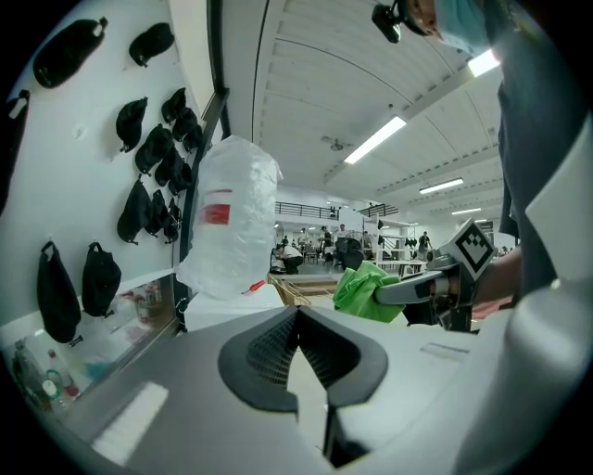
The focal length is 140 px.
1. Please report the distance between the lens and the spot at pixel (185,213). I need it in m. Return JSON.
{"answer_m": 0.842}
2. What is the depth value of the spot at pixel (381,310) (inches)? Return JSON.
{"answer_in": 6.9}
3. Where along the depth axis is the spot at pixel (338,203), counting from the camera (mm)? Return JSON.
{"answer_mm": 4657}
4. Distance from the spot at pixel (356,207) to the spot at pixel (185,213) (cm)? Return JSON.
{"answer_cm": 499.9}
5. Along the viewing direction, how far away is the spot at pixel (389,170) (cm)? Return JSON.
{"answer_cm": 271.1}
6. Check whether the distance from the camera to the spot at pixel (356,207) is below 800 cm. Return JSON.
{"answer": true}
